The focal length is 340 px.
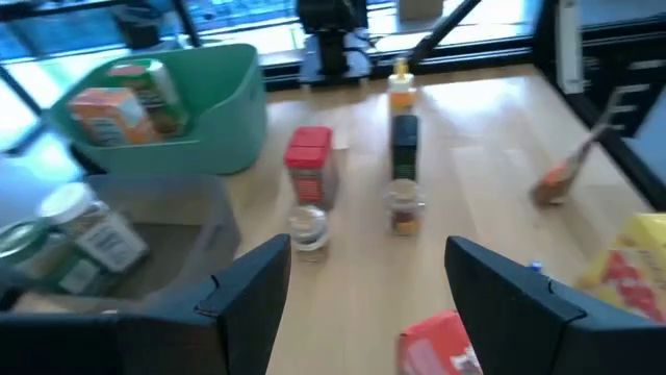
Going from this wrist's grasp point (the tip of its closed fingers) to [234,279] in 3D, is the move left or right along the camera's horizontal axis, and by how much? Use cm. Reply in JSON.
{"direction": "left", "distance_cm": 3.2}

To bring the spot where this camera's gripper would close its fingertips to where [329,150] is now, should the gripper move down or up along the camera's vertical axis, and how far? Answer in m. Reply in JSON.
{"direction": "up", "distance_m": 0.065}

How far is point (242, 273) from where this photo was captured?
0.250 ft

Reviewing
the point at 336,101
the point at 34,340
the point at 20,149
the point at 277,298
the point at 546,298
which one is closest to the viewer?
the point at 34,340

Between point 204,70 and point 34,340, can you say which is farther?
point 204,70

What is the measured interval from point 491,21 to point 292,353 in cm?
70.7

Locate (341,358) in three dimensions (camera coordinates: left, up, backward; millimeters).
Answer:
(-5, -149, -297)

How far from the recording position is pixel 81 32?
315.8 centimetres

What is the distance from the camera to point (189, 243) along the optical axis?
408 mm

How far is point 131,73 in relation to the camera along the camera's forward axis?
486 mm

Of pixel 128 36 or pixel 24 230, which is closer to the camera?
pixel 24 230

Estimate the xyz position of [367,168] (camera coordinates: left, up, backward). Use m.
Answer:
(-0.043, 0.031, -0.460)

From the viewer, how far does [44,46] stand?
3.249 meters

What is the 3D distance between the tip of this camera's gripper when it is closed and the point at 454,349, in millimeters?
102

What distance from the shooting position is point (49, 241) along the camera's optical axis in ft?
1.018

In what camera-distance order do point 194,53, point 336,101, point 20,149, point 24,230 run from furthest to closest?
point 20,149 → point 336,101 → point 194,53 → point 24,230

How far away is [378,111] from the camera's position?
1.801 feet

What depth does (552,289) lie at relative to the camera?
0.226 feet

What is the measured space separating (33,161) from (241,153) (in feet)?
8.046

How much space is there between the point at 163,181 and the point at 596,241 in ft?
1.542

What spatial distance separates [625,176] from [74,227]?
60.5cm

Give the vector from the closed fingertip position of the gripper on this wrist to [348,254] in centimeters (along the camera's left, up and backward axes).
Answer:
(-0.3, -5.1, -26.1)

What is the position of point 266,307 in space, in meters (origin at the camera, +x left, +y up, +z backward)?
(0.017, -0.029, -0.082)

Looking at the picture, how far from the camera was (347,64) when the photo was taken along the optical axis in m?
0.609

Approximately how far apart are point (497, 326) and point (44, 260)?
382mm

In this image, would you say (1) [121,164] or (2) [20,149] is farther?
(2) [20,149]

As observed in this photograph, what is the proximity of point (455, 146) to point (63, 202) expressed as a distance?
458mm
